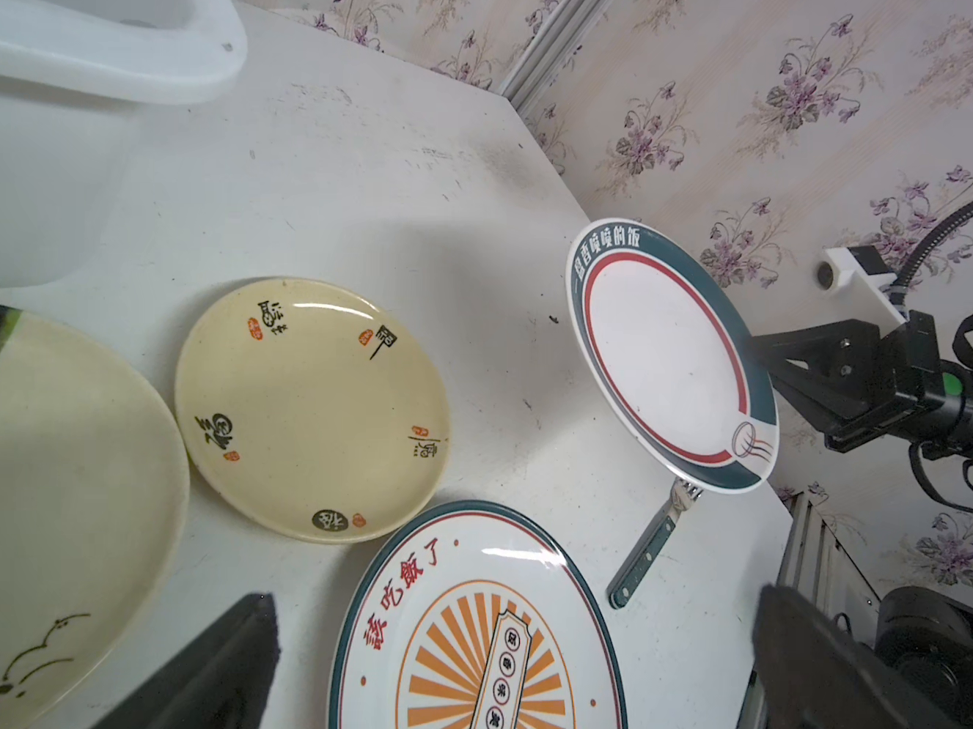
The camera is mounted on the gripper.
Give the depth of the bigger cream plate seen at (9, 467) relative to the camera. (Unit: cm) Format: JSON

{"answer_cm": 18.6}

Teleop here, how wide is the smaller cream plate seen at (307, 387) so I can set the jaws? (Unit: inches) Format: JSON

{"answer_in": 5.8}

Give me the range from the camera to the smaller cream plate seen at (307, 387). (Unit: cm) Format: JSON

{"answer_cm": 28.5}

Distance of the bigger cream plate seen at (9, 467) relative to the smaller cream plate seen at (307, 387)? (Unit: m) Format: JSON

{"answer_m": 0.123}

